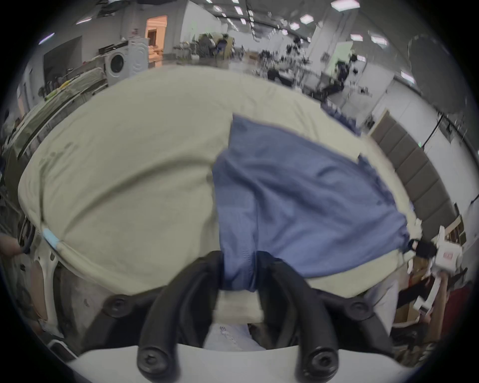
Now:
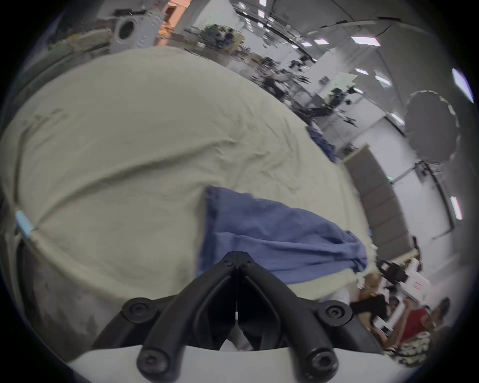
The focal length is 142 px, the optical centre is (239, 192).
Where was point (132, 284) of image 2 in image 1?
[143, 282]
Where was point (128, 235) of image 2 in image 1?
[139, 235]
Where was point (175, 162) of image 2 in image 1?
[180, 162]
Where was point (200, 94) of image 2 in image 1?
[200, 98]
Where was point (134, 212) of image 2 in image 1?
[144, 213]
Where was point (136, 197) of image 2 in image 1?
[145, 199]
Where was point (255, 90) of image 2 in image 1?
[258, 82]
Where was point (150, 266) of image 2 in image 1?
[160, 263]
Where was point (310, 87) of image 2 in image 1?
[314, 67]
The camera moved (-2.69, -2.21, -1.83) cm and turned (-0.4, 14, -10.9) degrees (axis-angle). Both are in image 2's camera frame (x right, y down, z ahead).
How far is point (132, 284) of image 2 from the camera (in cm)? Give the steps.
In image 1: (143, 282)
Lens distortion: too large to triangulate
Depth by eye ≈ 9.0 cm
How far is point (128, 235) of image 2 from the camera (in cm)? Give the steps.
In image 1: (139, 235)
Lens distortion: too large to triangulate
Depth by eye ≈ 11.0 cm
